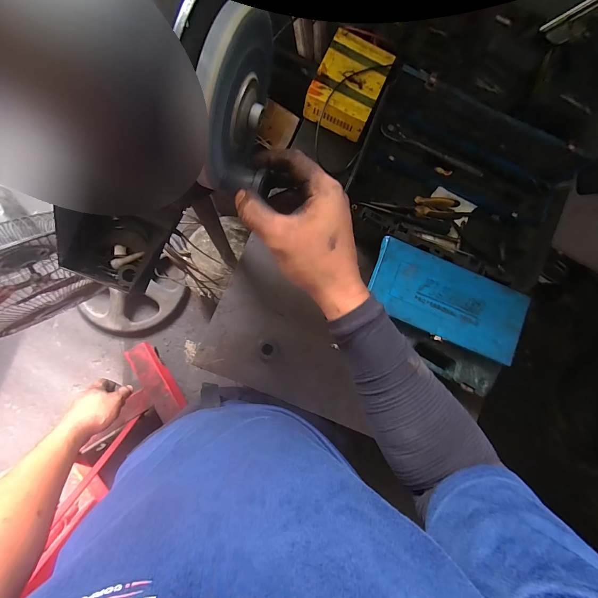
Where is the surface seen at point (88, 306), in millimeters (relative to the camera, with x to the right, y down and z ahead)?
(-917, 34, 1332)

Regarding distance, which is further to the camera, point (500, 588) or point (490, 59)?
point (490, 59)

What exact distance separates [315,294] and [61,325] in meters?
1.470

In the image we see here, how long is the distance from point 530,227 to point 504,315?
239mm

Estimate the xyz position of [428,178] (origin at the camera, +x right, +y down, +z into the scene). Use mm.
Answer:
(291, -271, 687)

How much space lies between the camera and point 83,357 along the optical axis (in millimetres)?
1337

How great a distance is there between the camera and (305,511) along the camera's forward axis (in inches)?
9.63

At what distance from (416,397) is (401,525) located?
0.345 feet

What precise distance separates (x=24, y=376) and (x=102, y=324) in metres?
0.369

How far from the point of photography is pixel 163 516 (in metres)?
0.228

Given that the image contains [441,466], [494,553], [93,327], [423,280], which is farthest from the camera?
[93,327]

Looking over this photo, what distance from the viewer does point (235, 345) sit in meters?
0.645

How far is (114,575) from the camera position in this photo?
18.2cm

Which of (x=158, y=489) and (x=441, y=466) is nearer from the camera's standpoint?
(x=158, y=489)

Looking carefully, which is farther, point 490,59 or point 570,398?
point 570,398

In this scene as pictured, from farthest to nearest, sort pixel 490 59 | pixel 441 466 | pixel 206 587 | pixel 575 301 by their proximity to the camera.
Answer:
pixel 575 301 → pixel 490 59 → pixel 441 466 → pixel 206 587

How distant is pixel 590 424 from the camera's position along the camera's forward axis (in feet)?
5.209

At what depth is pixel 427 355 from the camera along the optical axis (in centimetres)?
66.0

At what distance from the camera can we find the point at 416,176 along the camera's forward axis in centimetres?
69.2

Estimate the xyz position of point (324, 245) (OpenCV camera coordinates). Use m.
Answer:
(0.022, -0.046, 0.265)

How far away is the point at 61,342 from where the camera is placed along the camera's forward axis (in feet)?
4.327

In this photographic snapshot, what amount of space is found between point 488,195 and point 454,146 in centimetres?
13.7

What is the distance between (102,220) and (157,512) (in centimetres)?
38.1
